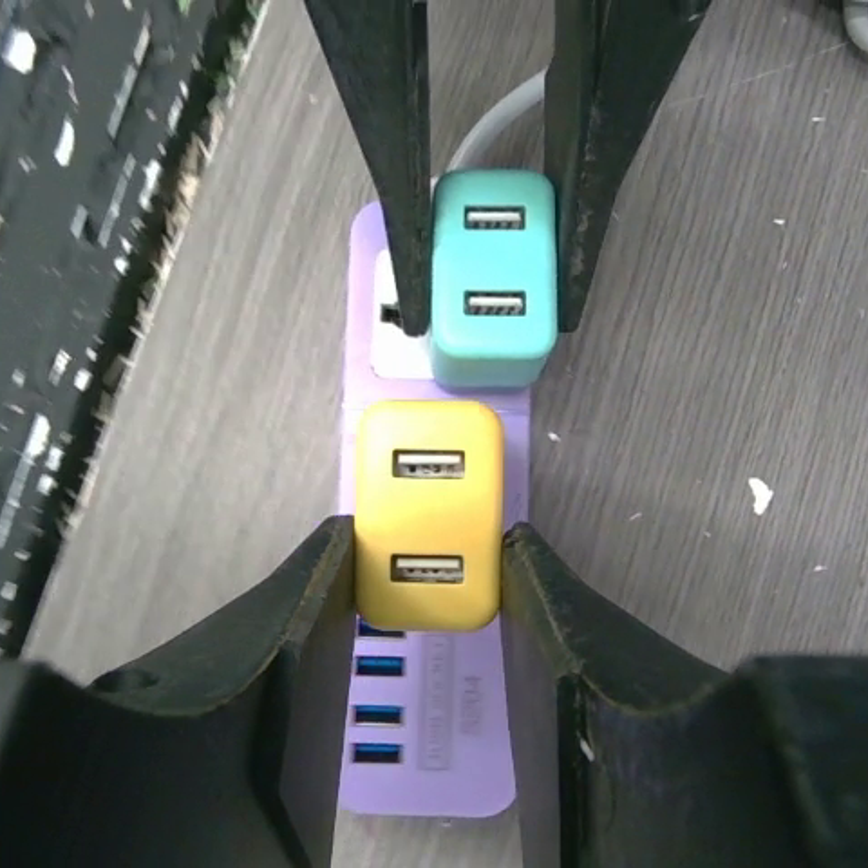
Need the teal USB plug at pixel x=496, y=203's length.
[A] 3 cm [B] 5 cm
B
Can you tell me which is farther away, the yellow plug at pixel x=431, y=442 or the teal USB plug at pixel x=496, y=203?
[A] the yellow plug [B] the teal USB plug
B
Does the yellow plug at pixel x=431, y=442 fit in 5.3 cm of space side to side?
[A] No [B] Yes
B
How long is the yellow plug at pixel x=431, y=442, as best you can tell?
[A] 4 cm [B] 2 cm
A
